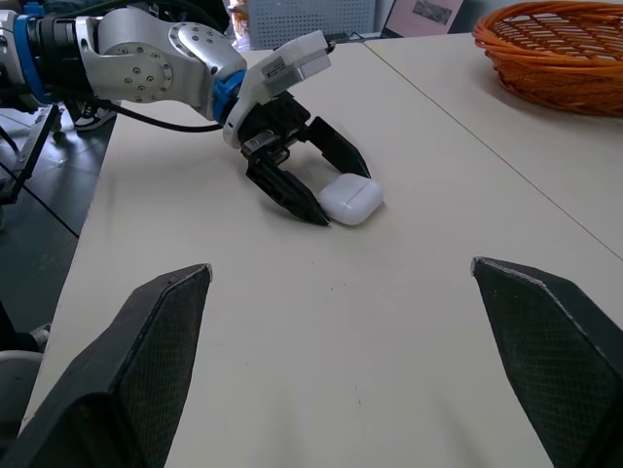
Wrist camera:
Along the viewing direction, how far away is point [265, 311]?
24.9 cm.
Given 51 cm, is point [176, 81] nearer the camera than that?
yes
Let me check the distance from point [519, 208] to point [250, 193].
23.2 cm
